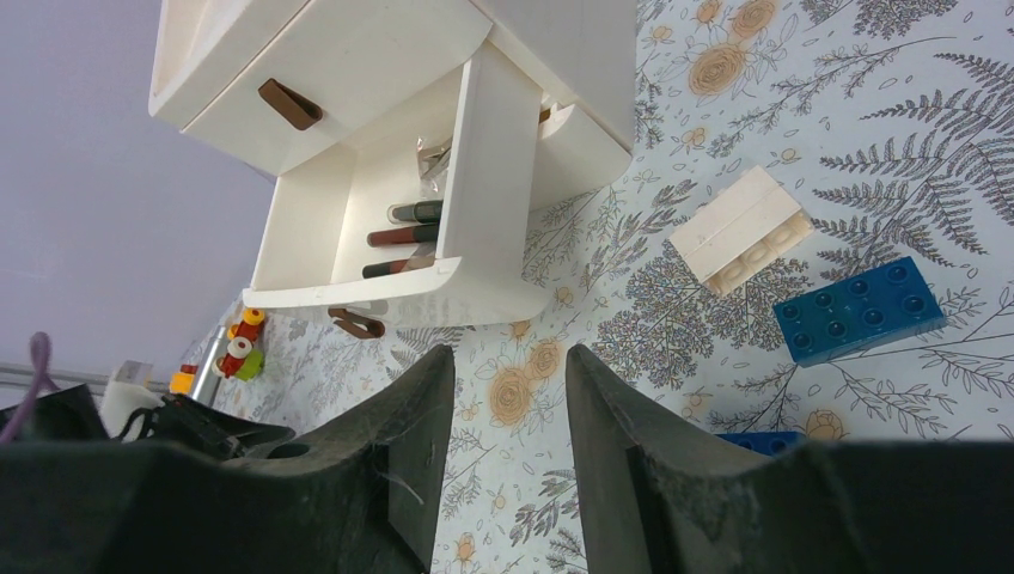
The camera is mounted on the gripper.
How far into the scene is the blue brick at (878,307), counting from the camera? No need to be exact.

24 cm

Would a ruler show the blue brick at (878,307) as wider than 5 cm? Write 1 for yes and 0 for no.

0

